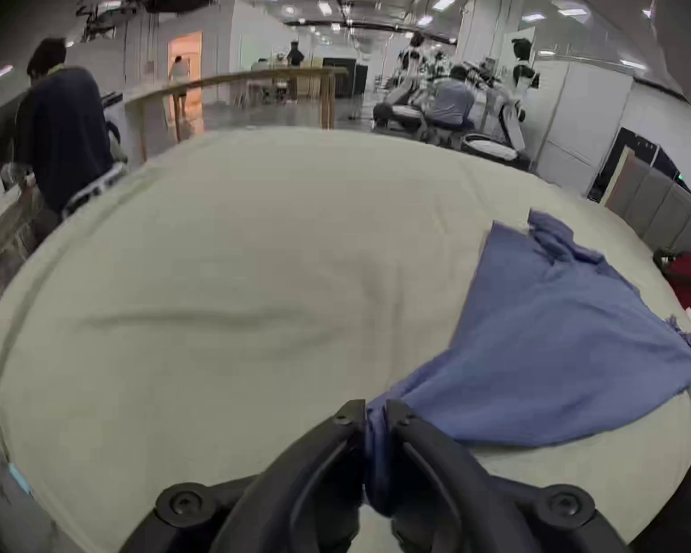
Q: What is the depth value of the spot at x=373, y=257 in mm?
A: 294 millimeters
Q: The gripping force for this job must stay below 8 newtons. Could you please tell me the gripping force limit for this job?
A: 8 newtons
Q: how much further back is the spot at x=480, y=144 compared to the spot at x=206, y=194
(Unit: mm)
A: 1610 millimeters
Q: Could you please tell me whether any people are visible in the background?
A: Yes, there are people.
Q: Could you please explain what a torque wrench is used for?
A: A torque wrench is used to tighten bolts or nuts to a specific torque.
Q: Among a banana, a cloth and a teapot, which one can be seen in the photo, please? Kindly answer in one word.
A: Cloth
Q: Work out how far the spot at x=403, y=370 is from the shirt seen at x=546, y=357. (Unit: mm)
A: 127 millimeters
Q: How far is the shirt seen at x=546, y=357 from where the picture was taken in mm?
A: 163 millimeters
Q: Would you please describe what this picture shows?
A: A black gripper pinches a corner of blue fabric on a pale covered surface, with people and equipment in a large indoor workspace behind it.
